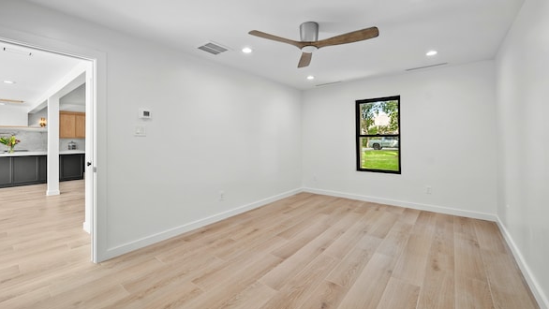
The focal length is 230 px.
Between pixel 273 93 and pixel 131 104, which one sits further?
pixel 273 93

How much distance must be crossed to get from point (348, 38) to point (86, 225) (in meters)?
4.17

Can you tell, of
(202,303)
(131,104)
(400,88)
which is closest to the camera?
(202,303)

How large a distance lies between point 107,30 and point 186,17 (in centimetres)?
95

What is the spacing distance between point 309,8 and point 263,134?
2.68 m

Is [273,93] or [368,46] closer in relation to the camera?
[368,46]

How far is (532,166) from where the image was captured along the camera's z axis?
1906 millimetres

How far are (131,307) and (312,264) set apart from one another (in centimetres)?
158

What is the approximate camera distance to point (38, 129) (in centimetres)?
771

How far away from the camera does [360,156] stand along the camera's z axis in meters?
4.92

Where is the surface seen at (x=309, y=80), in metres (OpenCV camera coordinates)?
(0.74, -1.52, 4.77)

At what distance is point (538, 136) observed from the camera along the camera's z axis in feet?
5.80

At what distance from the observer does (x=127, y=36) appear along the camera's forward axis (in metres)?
2.72

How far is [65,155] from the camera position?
7.42 meters

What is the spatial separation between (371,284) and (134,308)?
1926 millimetres

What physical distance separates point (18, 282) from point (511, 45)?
541 cm

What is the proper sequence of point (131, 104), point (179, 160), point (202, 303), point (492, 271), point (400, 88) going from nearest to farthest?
point (202, 303) → point (492, 271) → point (131, 104) → point (179, 160) → point (400, 88)

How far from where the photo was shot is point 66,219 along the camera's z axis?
3834 millimetres

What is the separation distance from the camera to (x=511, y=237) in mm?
2567

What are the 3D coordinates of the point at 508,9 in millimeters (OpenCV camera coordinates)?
(2252, -1391, 2150)

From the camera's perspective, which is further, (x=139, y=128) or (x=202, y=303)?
(x=139, y=128)

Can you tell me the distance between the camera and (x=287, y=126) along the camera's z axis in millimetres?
5248

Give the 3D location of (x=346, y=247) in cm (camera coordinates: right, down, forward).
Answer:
(86, 111, 273)
